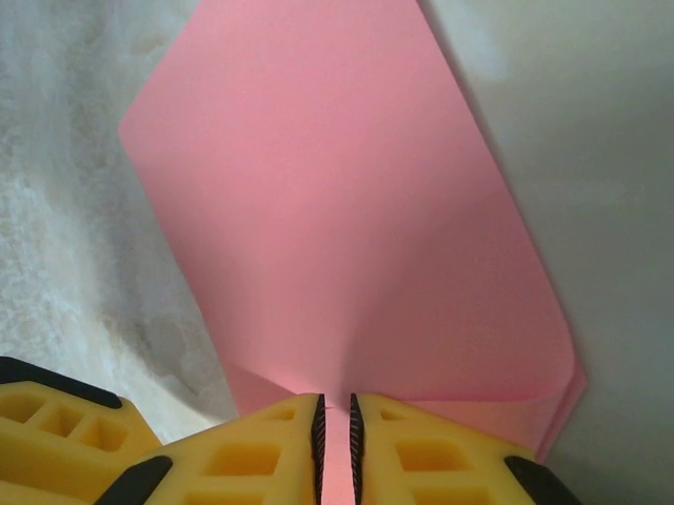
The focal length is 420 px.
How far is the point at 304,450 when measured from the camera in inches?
2.61

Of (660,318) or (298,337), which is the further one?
(298,337)

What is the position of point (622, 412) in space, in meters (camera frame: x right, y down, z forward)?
(0.042, 0.023, 0.060)

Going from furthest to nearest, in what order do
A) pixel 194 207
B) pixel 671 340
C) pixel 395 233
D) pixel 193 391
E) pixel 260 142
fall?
pixel 193 391
pixel 194 207
pixel 260 142
pixel 395 233
pixel 671 340

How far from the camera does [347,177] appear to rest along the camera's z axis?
0.09 m

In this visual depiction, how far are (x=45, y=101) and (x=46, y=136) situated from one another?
17 millimetres

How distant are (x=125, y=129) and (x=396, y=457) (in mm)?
138

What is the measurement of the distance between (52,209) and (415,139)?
215mm

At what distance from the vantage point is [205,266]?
0.13 m

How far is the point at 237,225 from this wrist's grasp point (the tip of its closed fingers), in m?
0.06

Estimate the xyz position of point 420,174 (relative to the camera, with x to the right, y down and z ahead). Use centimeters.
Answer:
(1.5, -1.5, 7.4)

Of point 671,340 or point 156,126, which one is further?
point 156,126

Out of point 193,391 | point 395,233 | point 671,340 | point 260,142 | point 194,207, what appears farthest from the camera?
point 193,391

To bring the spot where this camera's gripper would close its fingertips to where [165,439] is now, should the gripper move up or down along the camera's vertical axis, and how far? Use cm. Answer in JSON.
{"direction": "down", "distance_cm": 4.2}

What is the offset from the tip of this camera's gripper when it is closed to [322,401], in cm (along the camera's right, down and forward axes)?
(-0.4, -0.3, 0.0)

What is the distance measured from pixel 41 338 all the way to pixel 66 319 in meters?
0.07

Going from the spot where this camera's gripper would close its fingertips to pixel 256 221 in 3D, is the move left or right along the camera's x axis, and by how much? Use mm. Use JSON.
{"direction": "left", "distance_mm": 21}

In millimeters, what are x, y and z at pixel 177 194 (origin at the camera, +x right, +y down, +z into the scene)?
(-50, -20, 129)

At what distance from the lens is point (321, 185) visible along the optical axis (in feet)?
0.29

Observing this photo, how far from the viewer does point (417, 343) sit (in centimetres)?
8.1

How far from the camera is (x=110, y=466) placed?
103mm

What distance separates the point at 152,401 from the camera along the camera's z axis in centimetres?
17.5

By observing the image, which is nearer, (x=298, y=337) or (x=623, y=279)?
(x=623, y=279)

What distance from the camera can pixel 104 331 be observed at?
0.644 ft

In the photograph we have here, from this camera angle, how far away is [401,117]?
0.07m

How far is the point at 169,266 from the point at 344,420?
8.2 cm

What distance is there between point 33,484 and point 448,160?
12.3 cm
